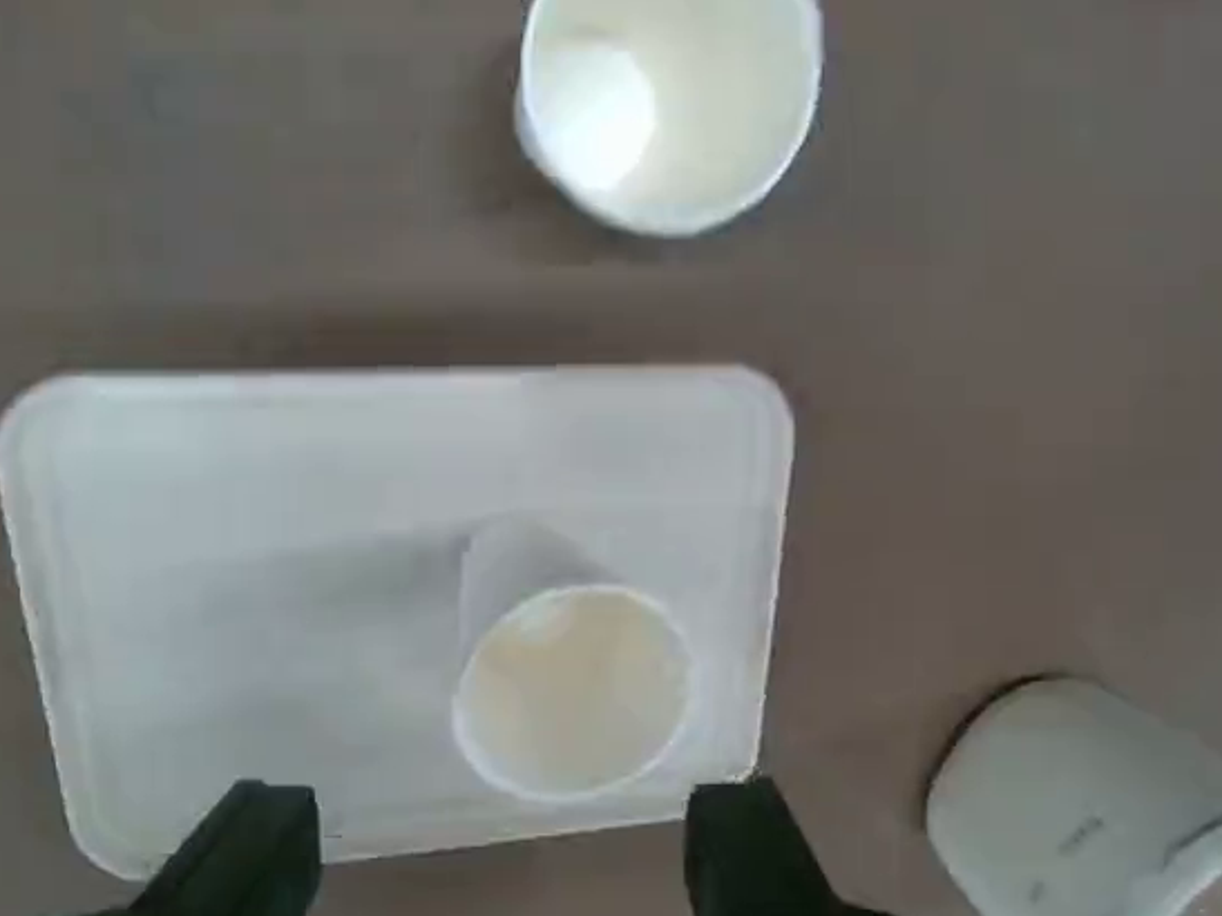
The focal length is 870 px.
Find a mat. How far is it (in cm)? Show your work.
Location: (244, 541)
Edges: (27, 629), (774, 618)
Apparent size = √((774 − 27)² + (629 − 618)²) = 747 px
Physical size ≈ 30.7 cm
Distance from the camera = focal length × physical size / apparent size = 870 × 30.7 / 747 = 35.8 cm
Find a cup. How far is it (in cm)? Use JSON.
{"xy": [669, 94], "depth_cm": 30.2}
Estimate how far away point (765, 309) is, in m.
0.351
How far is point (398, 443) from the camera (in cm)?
33.4
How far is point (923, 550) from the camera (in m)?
0.404
